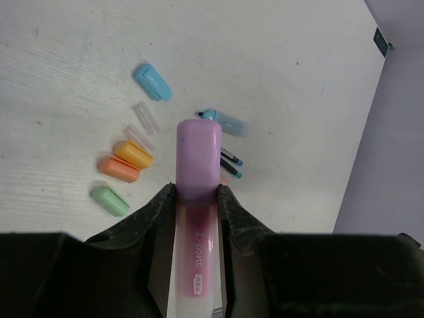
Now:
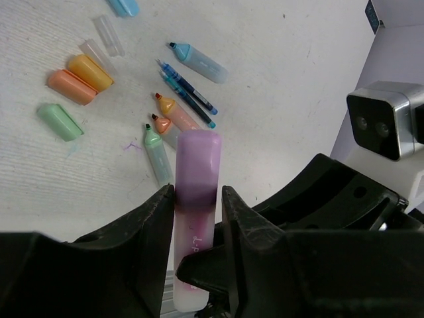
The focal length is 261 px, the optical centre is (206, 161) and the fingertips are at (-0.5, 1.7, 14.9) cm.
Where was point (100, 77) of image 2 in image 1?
[141, 157]
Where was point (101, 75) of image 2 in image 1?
[142, 155]
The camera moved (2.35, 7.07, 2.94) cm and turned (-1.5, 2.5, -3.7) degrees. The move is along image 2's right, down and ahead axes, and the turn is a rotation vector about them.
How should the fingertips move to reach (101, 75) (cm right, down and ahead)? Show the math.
In image 1: (142, 155)
Lens distortion: small
With the camera's turn undone = (142, 155) rotated by (1.5, -2.5, 3.7) degrees = (130, 144)
Disparity in y = 144 − 75 = 69 px
Pixels from centre = 144 − 161 = -17 px
Depth = (focal length × move down − pixels from centre × move ahead) ÷ disparity = (261 × 7.07 − (-17) × 2.94) ÷ 69 = (1845.27 − (-49.98)) ÷ 69 = 1895.25 ÷ 69 = 27.5 cm
Right of the camera ≈ -11.2 cm
Down from the camera ≈ -9.2 cm
Offset = (right, down, depth) − fingertips = (-11.2, -9.2, 27.5) − (-0.5, 1.7, 14.9) = (-10.7, -10.9, 12.6) cm
Would closing now pinch that exact spot? no
